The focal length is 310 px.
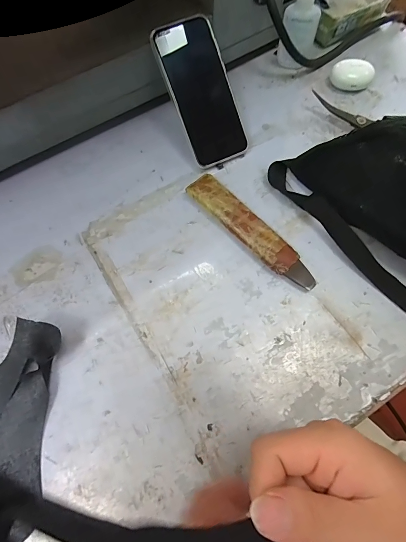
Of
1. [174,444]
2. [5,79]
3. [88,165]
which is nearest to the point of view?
[174,444]

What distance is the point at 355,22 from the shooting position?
0.476 m

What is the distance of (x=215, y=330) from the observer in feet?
1.106

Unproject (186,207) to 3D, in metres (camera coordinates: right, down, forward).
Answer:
(-0.021, -0.080, 0.393)

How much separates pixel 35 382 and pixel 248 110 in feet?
1.438

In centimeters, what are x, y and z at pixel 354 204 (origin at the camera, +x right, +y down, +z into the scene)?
(17.5, -7.7, 36.1)

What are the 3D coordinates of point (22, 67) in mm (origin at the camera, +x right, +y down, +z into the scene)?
(-206, -232, 356)

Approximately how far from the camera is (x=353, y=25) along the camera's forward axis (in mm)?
478

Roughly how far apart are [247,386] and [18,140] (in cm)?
38.9

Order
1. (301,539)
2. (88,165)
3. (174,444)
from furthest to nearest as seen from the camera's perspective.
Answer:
(88,165)
(174,444)
(301,539)

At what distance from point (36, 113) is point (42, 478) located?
1.281 ft

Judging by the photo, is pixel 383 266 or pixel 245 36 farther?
pixel 245 36

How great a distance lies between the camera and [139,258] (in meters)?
0.371

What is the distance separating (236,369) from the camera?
1.055 feet

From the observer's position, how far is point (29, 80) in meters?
0.353

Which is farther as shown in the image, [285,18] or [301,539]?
[285,18]

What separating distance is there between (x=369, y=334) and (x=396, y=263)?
0.301ft

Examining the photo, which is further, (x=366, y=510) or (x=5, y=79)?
(x=5, y=79)

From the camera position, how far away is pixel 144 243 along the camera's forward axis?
0.378 metres

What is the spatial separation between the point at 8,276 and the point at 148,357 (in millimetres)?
194

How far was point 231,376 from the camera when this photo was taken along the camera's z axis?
32.0 centimetres

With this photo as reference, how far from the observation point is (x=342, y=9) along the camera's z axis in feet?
1.687

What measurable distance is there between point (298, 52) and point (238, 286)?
0.349m
